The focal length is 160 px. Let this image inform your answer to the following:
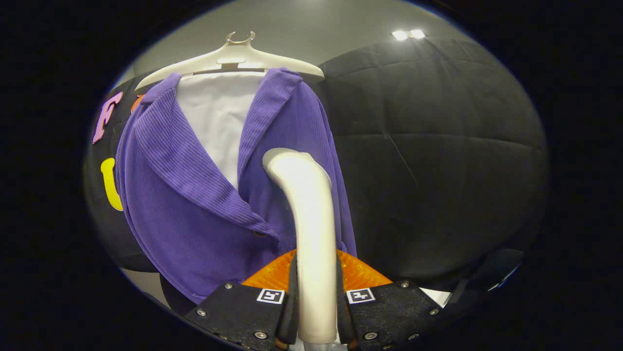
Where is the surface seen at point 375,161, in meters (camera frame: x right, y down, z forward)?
(0.253, -0.100, 0.635)

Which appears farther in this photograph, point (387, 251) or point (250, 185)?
point (387, 251)

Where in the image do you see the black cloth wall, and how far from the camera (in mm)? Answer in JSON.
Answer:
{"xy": [437, 146], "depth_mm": 426}

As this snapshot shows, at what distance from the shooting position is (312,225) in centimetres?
11.9

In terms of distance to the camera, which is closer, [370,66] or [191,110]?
[191,110]

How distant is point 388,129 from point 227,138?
0.59m

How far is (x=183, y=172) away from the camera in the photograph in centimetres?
12.3

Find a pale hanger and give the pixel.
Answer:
[234, 56]

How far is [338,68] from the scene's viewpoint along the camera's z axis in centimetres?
68.2

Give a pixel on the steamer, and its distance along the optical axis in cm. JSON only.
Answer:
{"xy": [312, 233], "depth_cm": 11.6}

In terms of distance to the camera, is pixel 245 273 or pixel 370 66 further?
pixel 370 66

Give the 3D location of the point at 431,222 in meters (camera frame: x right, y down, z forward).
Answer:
(0.440, 0.176, 0.467)

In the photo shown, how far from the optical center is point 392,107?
527mm

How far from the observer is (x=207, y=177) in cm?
14.1

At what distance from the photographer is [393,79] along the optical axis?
1.573ft

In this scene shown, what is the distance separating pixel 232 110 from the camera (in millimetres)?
169

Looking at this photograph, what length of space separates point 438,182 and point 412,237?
0.909 ft

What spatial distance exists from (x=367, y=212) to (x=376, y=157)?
28.3 centimetres

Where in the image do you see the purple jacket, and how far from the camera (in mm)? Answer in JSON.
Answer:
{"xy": [194, 195], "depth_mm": 125}

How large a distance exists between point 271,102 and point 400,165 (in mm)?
539

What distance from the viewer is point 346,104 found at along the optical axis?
0.70m
